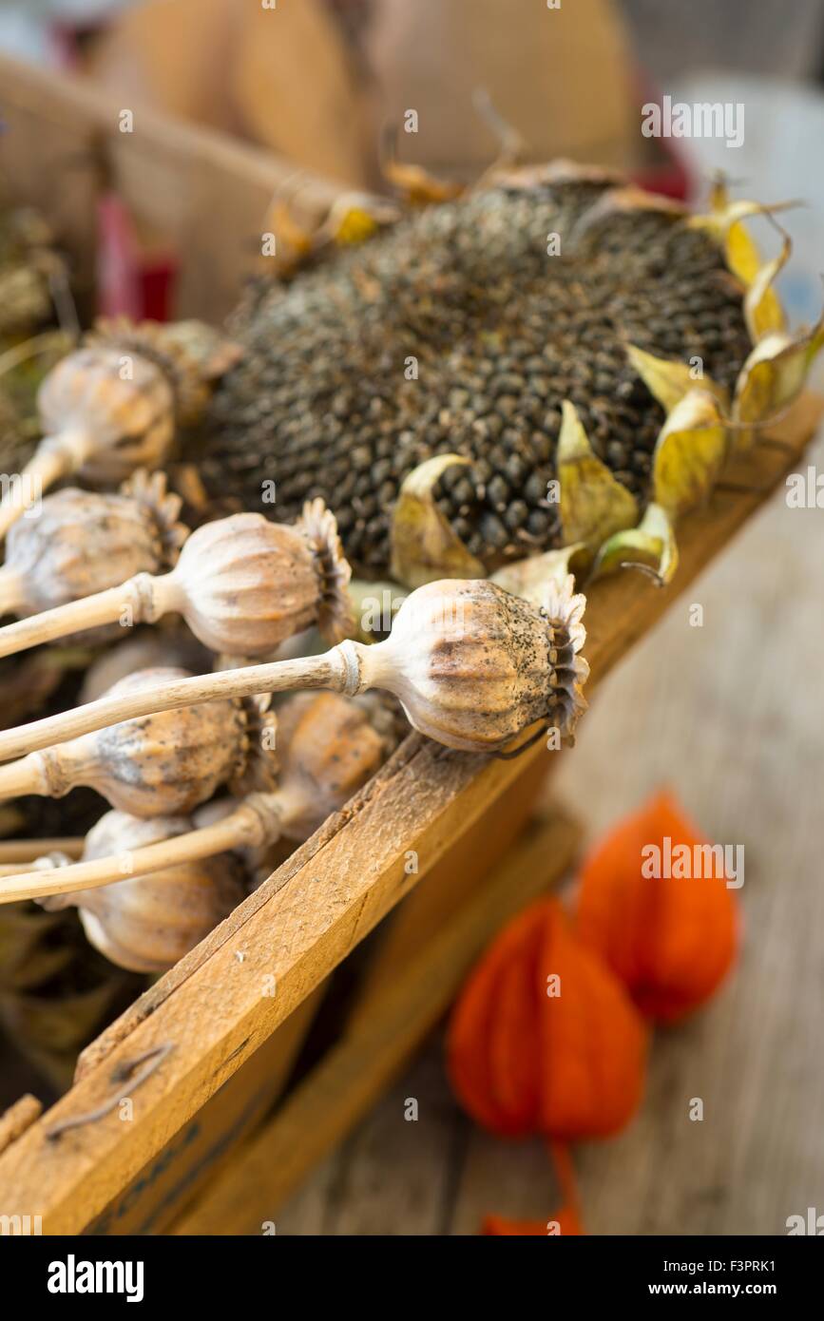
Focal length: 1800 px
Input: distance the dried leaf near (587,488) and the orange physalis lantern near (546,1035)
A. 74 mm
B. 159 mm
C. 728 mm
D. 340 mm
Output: B
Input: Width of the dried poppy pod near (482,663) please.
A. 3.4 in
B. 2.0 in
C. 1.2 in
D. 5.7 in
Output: C
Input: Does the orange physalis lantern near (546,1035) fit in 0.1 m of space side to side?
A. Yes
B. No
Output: A
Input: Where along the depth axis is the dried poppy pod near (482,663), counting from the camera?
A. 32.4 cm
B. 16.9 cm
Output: A
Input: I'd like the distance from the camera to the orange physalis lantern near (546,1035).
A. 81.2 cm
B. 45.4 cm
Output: B
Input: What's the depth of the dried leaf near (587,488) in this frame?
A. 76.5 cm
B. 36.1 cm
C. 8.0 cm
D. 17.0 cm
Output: B
